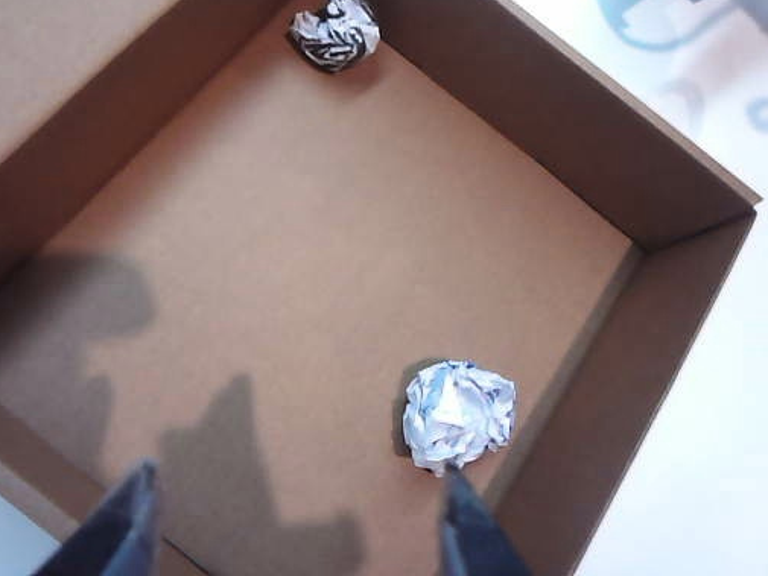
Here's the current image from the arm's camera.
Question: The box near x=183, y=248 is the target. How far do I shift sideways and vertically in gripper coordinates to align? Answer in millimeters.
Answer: 59 mm to the left, 54 mm down

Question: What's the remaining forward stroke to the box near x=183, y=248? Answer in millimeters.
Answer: ~149 mm

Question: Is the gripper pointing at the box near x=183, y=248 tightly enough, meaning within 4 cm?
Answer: no

